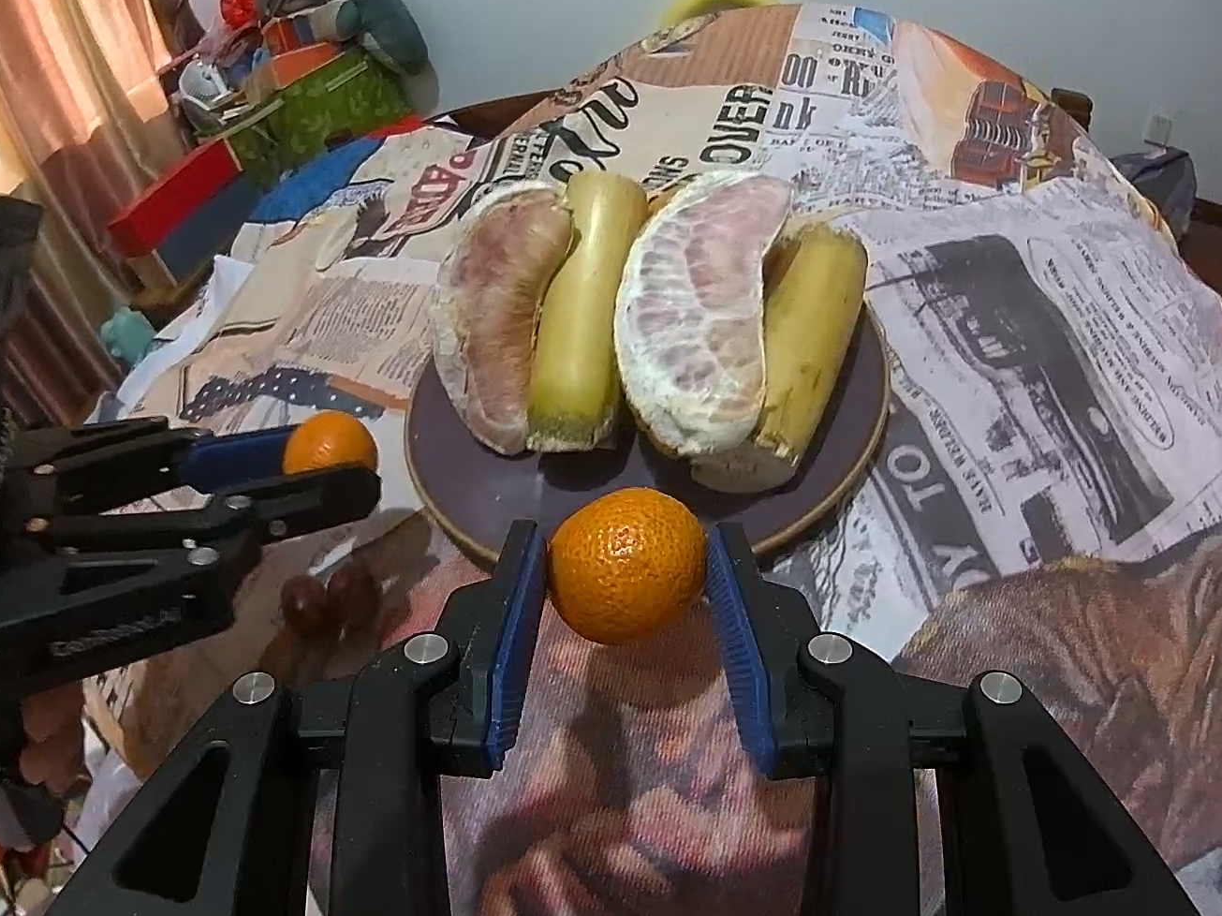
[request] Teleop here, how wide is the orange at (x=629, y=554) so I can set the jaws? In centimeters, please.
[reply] 3.6 cm
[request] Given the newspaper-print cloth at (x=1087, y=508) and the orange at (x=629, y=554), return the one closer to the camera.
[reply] the orange
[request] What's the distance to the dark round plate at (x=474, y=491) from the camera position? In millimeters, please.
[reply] 208 mm
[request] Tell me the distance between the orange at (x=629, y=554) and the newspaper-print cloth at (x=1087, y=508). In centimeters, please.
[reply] 17.4 cm
